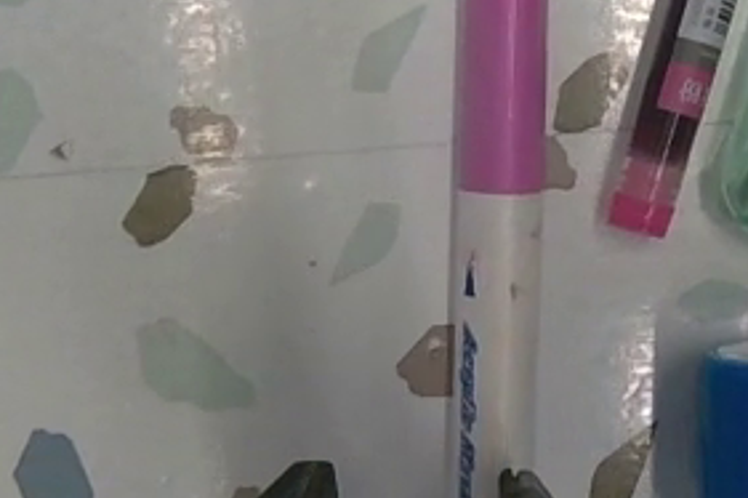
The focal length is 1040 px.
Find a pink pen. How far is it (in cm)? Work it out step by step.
Pixel: (504, 11)
Opposite edges: (453, 371), (533, 373)
Apparent size = √((533 - 453)² + (373 - 371)²) = 80 px
True size ≈ 1.2 cm
Depth = focal length × true size / apparent size = 1040 × 1.2 / 80 = 15.6 cm
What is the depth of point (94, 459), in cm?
16.3
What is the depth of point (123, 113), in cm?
15.4
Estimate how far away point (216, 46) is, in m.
0.153
